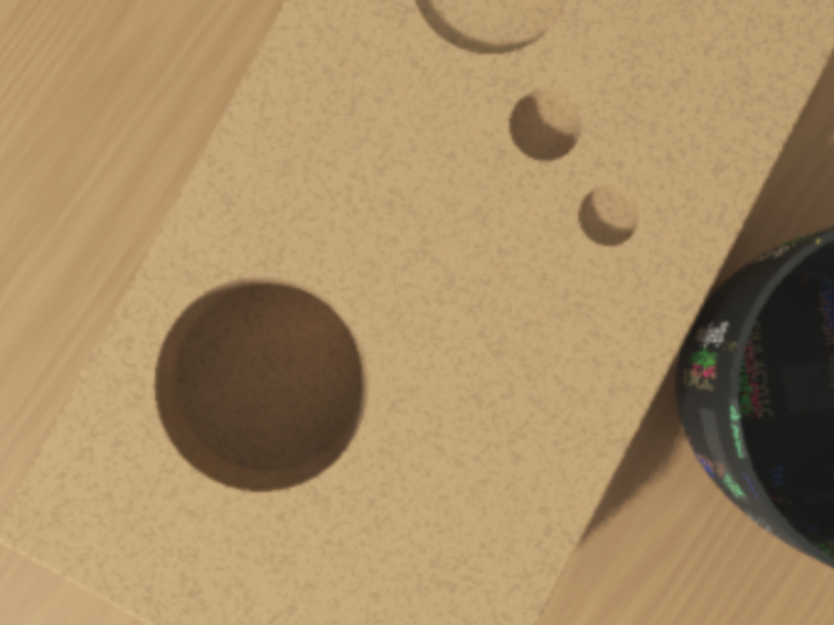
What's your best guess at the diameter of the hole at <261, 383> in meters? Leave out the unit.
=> 0.042
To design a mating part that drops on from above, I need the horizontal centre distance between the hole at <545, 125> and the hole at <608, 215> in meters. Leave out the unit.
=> 0.022
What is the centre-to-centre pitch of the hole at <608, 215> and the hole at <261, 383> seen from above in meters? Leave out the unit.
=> 0.075
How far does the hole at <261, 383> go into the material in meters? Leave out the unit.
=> 0.038
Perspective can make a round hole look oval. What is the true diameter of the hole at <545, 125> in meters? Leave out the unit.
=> 0.014
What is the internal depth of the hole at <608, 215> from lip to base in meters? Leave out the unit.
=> 0.005
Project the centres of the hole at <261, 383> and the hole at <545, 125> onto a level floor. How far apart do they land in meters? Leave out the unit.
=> 0.075
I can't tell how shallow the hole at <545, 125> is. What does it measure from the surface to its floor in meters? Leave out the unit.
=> 0.008
